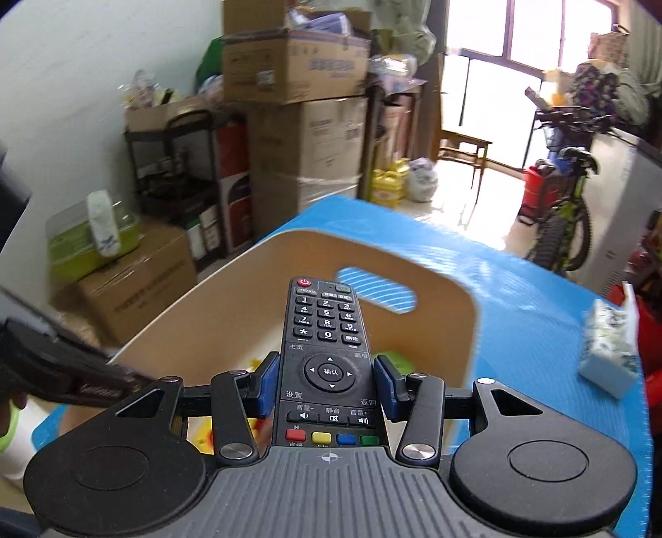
Relative to the camera, is the spot at 157,295 farther off than the black remote seen at 326,331?
Answer: Yep.
does the spot at 394,168 exceed 200 centimetres in distance from the camera
Answer: Nope.
Identify the one closer to the camera: the spot at 231,169 or the spot at 465,53.
Answer: The spot at 231,169.
Tell me the distance from the viewpoint to the spot at 103,381. Use cm.
Answer: Approximately 11.5 centimetres.
Report the depth value at the spot at 473,92. Use cm.
Answer: Approximately 225.6 centimetres.
What distance separates the spot at 208,355 from the camera in cm?
Answer: Approximately 25.7 centimetres.
